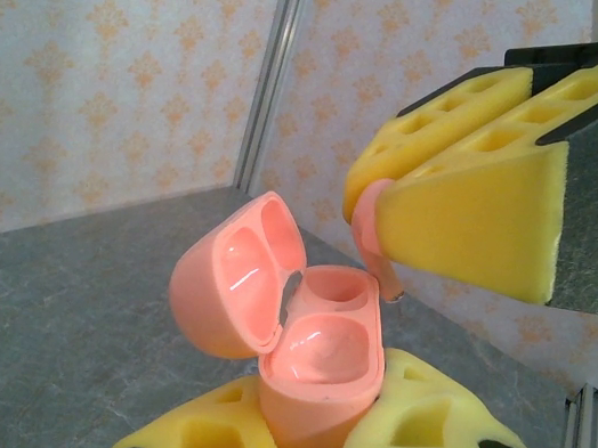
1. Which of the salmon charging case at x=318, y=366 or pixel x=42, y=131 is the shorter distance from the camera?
The salmon charging case at x=318, y=366
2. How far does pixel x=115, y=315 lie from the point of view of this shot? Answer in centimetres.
About 52.7 centimetres
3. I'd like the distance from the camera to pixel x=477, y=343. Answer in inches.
About 27.5 inches
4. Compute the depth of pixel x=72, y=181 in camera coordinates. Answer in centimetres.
About 66.6 centimetres
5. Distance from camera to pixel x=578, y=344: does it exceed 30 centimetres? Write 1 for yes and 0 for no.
1
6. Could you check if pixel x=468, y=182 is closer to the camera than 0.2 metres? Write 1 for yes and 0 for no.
1
